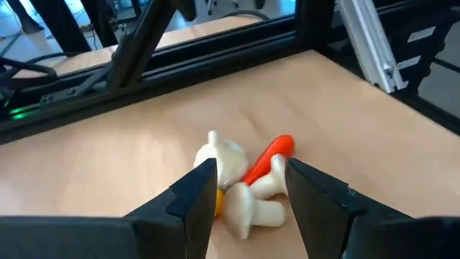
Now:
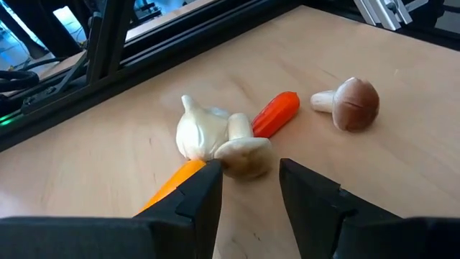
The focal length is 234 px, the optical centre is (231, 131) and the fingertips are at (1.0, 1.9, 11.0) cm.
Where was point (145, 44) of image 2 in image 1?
[165, 61]
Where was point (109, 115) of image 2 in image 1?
[124, 123]
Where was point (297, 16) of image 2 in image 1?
[306, 60]
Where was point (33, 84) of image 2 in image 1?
[50, 81]
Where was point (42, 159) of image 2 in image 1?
[54, 158]
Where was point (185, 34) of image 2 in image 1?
[202, 59]
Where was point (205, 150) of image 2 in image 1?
[221, 181]
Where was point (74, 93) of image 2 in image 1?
[93, 98]
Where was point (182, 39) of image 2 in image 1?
[200, 65]
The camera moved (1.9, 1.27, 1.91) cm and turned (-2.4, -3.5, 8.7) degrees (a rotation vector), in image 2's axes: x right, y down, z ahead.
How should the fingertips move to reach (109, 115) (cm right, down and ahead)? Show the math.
In image 1: (124, 123)
Lens distortion: small
Without the rotation = (124, 123) rotated by (2.4, 3.5, -8.7) degrees = (140, 128)
Disparity in x = 140 - 109 = 31 px
Pixels from centre = 140 - 231 = -91 px
Depth = (focal length * move right - pixels from centre * move ahead) / disparity = (234 * 1.9 - (-91) * 1.91) / 31 = (444.6 - (-173.81)) / 31 = 618.41 / 31 = 19.9 cm
Right of the camera = (x - centre x) * depth / focal length = (109 - 231) * 19.9 / 234 = -10.4 cm
Down from the camera = (y - centre y) * depth / focal length = (115 - 131) * 19.9 / 234 = -1.4 cm
Offset = (right, down, depth) - fingertips = (-10.4, -1.4, 19.9) - (1.0, 1.9, 11.0) = (-11.4, -3.3, 8.9) cm
If I closed now, would that point be between the fingertips? no
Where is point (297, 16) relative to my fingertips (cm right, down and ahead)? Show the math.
In image 1: (306, 60)
Lens distortion: small, but there's too little parallax to triangulate reliably
Estimated depth ≈ 23.8 cm
Right of the camera ≈ 6.8 cm
Down from the camera ≈ -11.9 cm
Offset = (right, down, depth) - fingertips = (6.8, -11.9, 23.8) - (1.0, 1.9, 11.0) = (5.8, -13.8, 12.8) cm
If I closed now, would that point be between the fingertips? no
